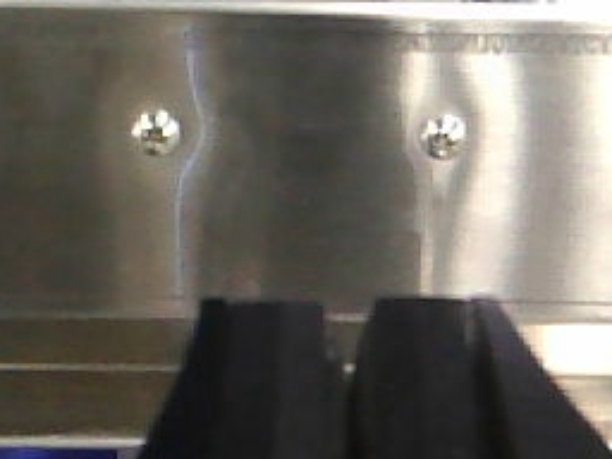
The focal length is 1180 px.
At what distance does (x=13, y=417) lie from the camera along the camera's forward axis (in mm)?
259

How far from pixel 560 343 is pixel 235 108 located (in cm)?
8.3

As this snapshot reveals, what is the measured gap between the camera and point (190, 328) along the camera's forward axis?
0.254 m

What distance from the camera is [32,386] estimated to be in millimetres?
258

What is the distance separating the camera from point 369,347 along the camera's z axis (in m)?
0.105

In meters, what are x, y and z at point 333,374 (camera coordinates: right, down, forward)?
(0.002, 0.012, 0.102)

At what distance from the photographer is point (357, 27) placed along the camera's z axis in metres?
0.227

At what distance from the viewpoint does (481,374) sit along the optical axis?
100 mm

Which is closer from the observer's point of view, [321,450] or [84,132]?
[321,450]

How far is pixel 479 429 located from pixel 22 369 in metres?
0.177

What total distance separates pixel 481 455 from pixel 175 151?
0.509 ft

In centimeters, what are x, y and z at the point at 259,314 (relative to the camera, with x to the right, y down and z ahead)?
(-0.4, 0.8, 11.0)

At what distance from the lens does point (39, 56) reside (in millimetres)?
230

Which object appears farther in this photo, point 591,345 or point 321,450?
point 591,345

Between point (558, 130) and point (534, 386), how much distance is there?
5.70 inches

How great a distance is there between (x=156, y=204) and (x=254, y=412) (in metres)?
0.151

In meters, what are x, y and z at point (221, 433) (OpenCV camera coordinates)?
(-0.006, 0.015, 0.092)

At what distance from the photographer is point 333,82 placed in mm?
233

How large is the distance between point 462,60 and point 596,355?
0.069 m

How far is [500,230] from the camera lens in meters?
0.242
